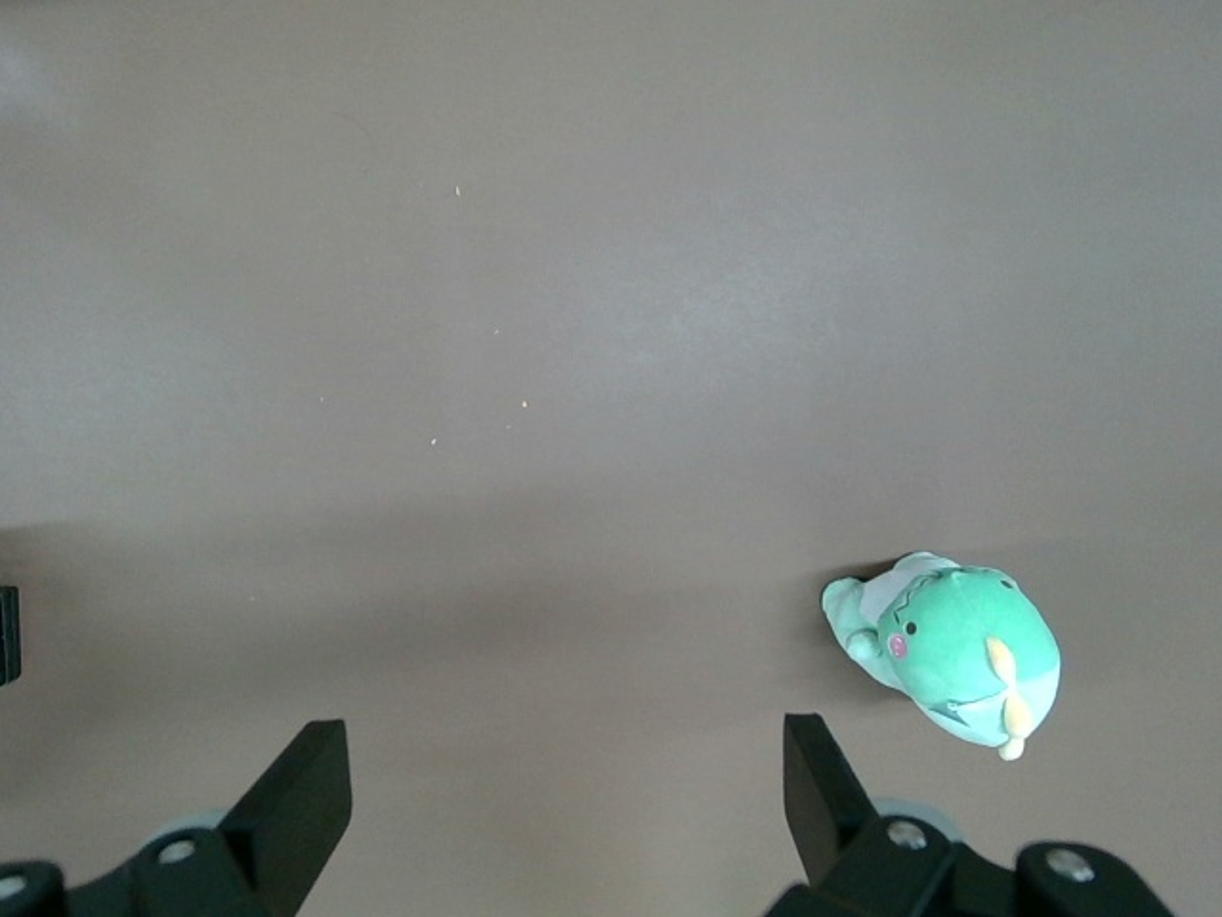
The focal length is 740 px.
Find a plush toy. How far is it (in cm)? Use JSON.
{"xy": [944, 631], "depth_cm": 45.3}
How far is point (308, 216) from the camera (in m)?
0.59
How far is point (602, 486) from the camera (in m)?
0.61
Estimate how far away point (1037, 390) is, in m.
0.60
